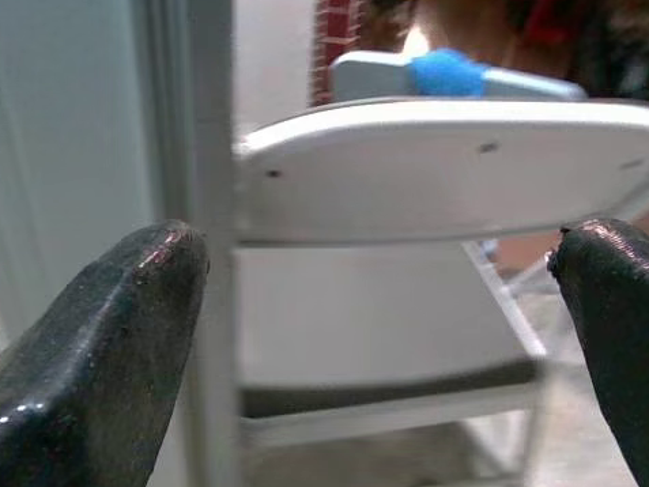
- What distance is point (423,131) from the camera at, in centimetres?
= 31.8
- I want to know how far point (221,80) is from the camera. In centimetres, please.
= 22.5
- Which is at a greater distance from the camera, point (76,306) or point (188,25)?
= point (188,25)
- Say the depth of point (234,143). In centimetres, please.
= 24.3
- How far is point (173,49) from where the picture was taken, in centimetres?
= 21.9
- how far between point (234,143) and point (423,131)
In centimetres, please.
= 12.6
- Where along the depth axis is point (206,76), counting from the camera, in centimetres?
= 22.5
